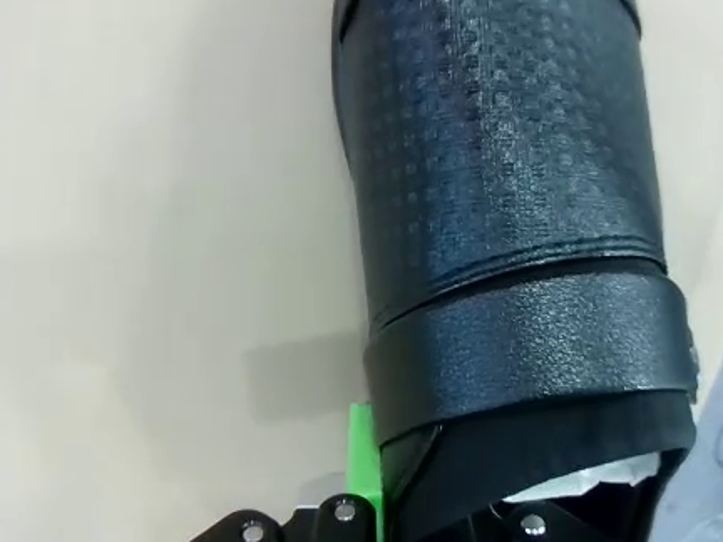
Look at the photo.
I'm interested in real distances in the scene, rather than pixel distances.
Euclidean distance the point at [42, 271] to the point at [564, 151] = 16.6 cm
range to the point at [166, 139] = 17.7 cm
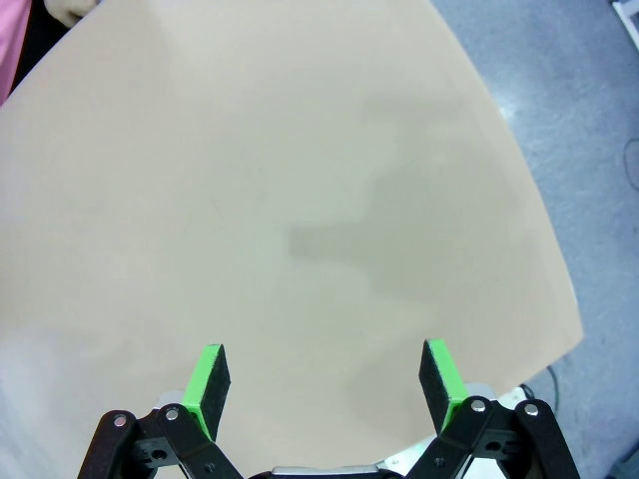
Euclidean distance the point at [245, 305] to the point at [133, 263] = 12.0 cm
range to the point at [517, 89] = 111.1 cm
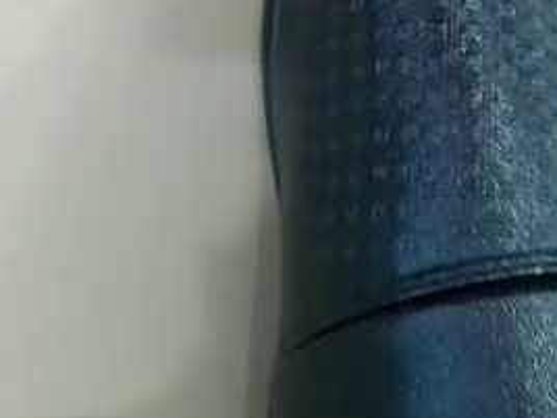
Euclidean distance the point at [225, 298] to the point at [1, 371] = 5.8 cm
range to the point at [262, 165] = 17.5 cm
